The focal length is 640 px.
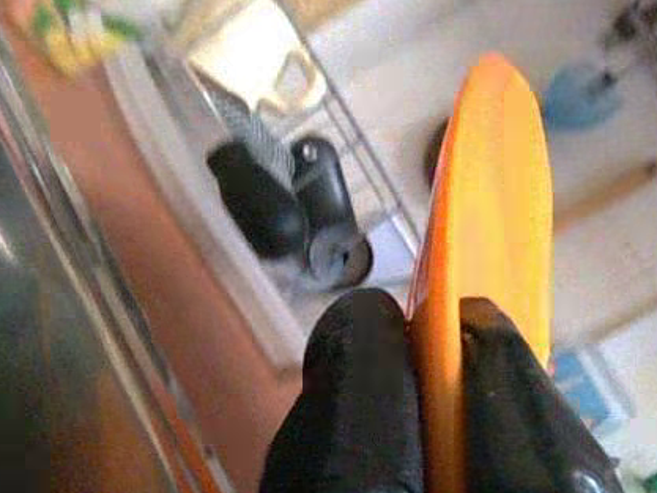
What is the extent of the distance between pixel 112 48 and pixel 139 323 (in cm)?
17.4

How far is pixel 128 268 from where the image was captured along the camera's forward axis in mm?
283

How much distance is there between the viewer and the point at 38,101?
0.956 ft

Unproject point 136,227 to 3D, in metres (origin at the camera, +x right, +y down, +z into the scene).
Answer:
(-0.094, -0.009, 0.317)

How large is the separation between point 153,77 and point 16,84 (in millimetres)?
156

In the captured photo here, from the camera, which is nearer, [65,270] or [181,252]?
[65,270]

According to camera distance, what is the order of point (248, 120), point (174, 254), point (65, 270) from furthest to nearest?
point (248, 120) → point (174, 254) → point (65, 270)

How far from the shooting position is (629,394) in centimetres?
80.5

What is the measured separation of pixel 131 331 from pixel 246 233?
6.42 inches

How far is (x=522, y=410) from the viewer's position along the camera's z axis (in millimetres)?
63

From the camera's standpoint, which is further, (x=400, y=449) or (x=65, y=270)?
(x=65, y=270)

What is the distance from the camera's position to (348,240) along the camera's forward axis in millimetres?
586

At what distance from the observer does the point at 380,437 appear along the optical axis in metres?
0.060

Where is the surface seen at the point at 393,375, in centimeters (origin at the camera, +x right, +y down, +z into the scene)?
(0.7, 1.4, 6.6)

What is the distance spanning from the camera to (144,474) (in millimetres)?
223

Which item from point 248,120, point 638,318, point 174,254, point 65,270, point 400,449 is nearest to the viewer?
point 400,449

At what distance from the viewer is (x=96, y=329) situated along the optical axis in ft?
0.757

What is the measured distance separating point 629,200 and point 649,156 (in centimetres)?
6.6

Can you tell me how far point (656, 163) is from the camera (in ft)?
2.736

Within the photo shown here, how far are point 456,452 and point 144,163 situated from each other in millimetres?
350

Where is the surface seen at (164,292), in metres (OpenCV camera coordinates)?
(-0.077, 0.022, 0.305)
